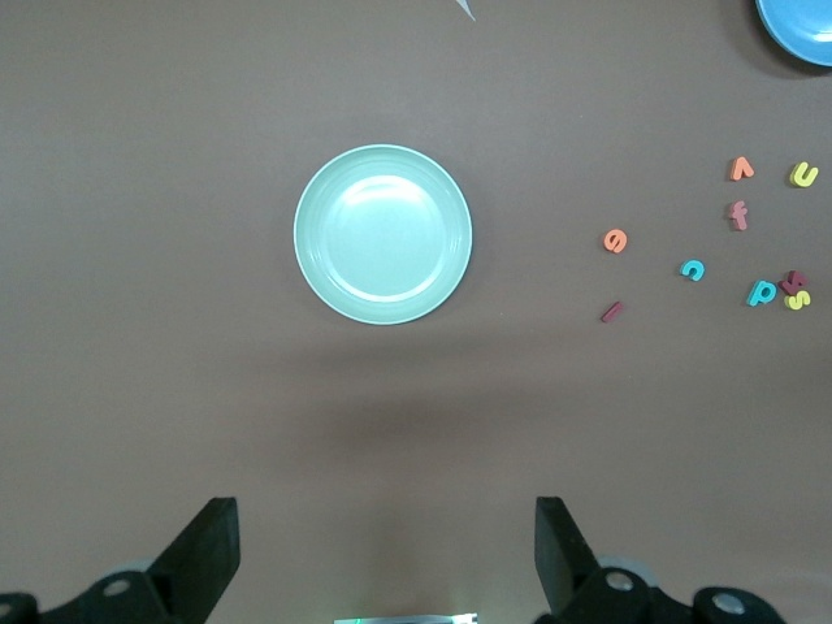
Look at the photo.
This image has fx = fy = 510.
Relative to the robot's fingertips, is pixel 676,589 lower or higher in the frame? lower
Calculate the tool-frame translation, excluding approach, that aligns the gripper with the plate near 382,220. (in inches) left: 1.3, up: 5.4
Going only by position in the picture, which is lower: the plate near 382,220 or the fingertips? the fingertips
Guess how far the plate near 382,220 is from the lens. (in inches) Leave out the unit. 22.5
